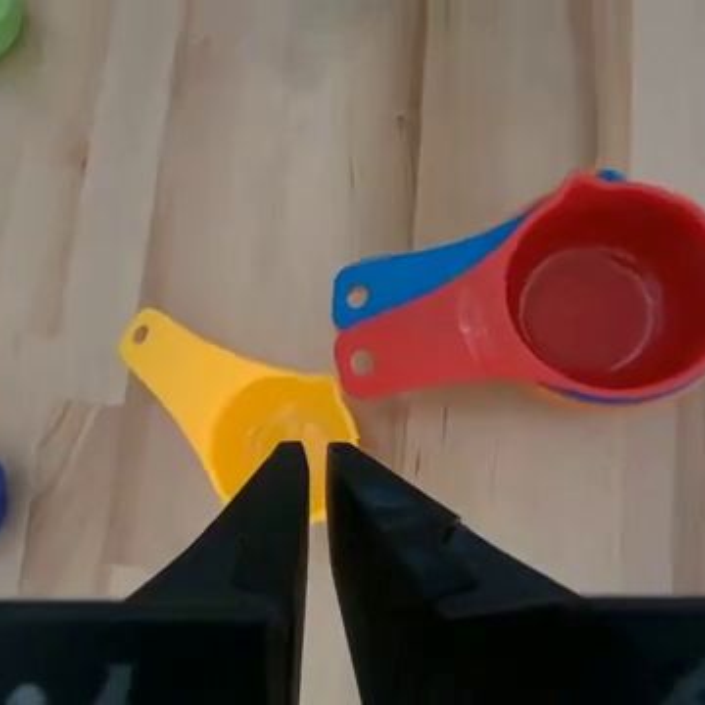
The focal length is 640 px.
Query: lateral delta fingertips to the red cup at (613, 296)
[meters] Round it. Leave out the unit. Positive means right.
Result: 0.13
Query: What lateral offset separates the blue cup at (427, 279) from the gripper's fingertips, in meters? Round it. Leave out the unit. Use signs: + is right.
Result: 0.05
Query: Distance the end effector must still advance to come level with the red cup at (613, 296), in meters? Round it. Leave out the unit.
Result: 0.16
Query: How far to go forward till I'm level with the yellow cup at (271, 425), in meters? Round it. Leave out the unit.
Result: 0.17
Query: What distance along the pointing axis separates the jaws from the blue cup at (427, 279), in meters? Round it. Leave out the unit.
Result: 0.14
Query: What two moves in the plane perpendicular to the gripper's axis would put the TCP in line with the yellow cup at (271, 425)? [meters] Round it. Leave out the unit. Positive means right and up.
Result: [-0.01, -0.08]
